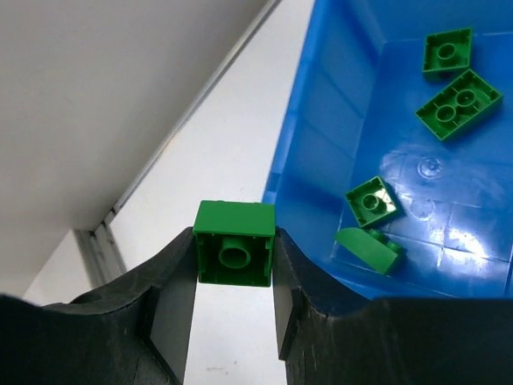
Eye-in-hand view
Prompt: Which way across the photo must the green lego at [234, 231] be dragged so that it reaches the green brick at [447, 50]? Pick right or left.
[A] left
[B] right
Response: [B]

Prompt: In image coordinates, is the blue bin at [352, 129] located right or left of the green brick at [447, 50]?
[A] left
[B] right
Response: [A]

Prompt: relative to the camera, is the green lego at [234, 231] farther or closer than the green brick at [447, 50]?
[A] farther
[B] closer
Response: [B]

